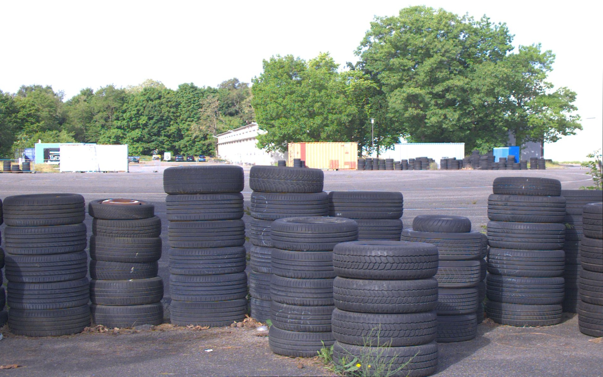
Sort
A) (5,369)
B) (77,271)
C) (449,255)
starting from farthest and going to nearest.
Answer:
(77,271) → (449,255) → (5,369)

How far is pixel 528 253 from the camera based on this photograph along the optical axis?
28.7ft

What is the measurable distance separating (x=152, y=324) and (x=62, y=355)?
972 millimetres

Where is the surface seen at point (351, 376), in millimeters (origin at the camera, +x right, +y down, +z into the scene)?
(319, 1166, 6584)

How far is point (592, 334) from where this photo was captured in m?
8.31

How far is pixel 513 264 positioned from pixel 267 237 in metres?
2.02

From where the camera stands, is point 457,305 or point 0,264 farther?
point 0,264

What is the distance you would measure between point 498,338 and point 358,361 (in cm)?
222

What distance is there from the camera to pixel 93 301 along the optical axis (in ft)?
28.4

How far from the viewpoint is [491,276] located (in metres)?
8.52

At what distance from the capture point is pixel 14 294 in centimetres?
859

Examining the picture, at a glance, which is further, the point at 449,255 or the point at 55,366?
the point at 449,255

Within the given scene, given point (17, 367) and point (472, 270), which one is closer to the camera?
point (17, 367)

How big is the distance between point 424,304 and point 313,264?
101 cm

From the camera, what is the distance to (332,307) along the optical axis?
7303mm

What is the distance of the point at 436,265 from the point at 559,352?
1.86 meters

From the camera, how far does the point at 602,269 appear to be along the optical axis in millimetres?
8146

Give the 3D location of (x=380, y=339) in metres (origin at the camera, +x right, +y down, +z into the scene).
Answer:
(0.44, 0.84, 5.89)

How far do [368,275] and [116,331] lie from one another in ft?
9.29

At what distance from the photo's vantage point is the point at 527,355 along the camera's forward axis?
309 inches

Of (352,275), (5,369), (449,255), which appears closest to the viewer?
(352,275)

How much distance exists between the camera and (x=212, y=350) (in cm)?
798

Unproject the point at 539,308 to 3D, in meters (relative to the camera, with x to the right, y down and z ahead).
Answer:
(1.93, 0.99, 8.65)
